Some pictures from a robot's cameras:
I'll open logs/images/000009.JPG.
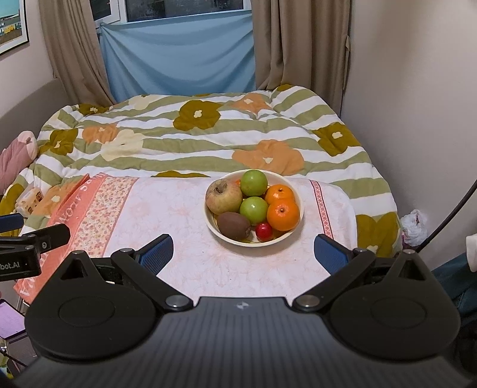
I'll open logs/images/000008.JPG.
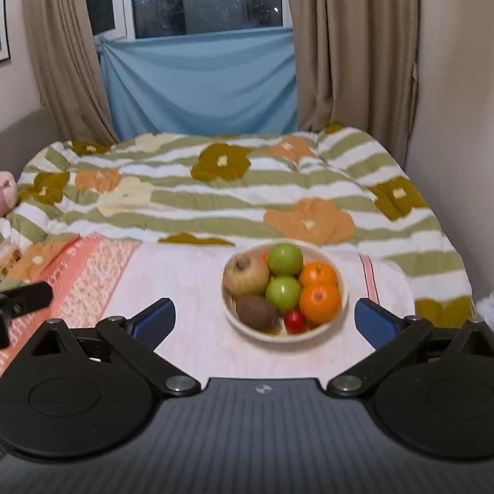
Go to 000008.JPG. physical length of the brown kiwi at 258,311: 0.07 meters
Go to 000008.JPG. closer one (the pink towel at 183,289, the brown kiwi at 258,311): the brown kiwi
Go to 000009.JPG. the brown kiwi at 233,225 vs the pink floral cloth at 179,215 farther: the pink floral cloth
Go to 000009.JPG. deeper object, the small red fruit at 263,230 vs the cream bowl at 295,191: the cream bowl
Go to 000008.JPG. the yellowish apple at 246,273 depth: 0.42 meters
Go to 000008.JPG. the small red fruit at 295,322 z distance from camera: 0.39 meters
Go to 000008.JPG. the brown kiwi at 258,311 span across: 0.05 meters
